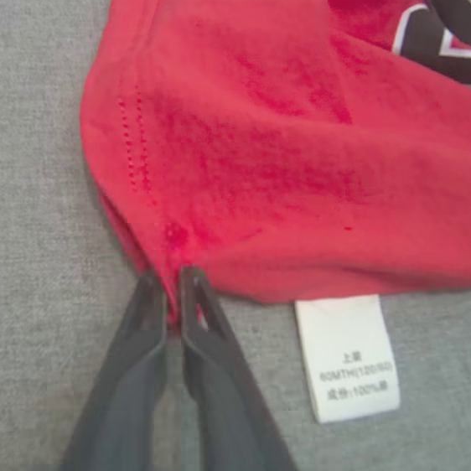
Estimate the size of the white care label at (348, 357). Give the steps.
Physical size ≈ 3.2 cm
Opposite edges: (338, 298), (359, 418)
Size in the image = sqrt((359 - 338)^2 + (418 - 298)^2) = 122 px
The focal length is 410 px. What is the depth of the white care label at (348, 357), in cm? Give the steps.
Depth = focal length * physical size / size in the image = 410 * 3.2 / 122 = 10.8 cm
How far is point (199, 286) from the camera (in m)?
0.094
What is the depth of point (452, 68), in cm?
15.5
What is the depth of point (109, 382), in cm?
6.9
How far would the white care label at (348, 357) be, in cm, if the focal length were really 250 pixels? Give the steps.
Depth = focal length * physical size / size in the image = 250 * 3.2 / 122 = 6.6 cm
